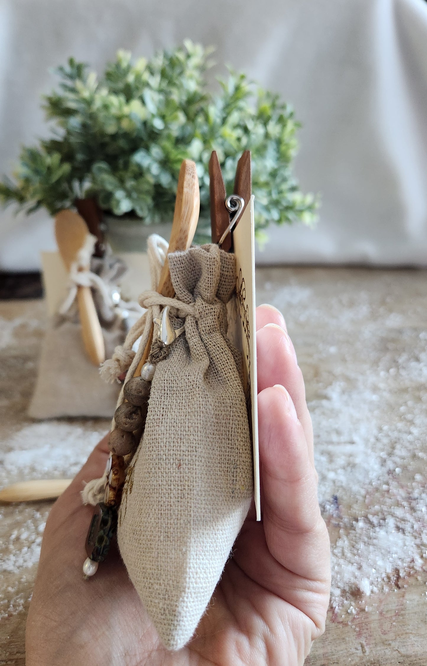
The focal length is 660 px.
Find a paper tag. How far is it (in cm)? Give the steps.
Location: (248, 326)
Edge pixels: (251, 197), (256, 517)
Size in the image = √((256 − 251)² + (517 − 197)²) = 320 px
Physical size ≈ 8.4 cm
Depth = focal length × physical size ÷ size in the image = 660 × 8.4 ÷ 320 = 17.3 cm
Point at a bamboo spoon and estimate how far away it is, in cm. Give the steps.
Location: (179, 232)
Edge pixels: (138, 376), (193, 162)
Size in the image = √((193 − 138)² + (376 − 162)²) = 221 px
Physical size ≈ 6.2 cm
Depth = focal length × physical size ÷ size in the image = 660 × 6.2 ÷ 221 = 18.5 cm
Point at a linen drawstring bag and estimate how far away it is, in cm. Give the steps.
Location: (191, 454)
Edge pixels: (167, 647), (211, 244)
Size in the image = √((211 − 167)² + (647 − 244)²) = 405 px
Physical size ≈ 10.5 cm
Depth = focal length × physical size ÷ size in the image = 660 × 10.5 ÷ 405 = 17.1 cm
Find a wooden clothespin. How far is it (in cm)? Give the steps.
Location: (227, 202)
Edge pixels: (221, 246), (245, 150)
Size in the image = √((245 − 221)² + (246 − 150)²) = 99 px
Physical size ≈ 2.9 cm
Depth = focal length × physical size ÷ size in the image = 660 × 2.9 ÷ 99 = 19.3 cm
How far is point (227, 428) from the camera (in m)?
0.174
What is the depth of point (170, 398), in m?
0.176
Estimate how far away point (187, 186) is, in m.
0.184
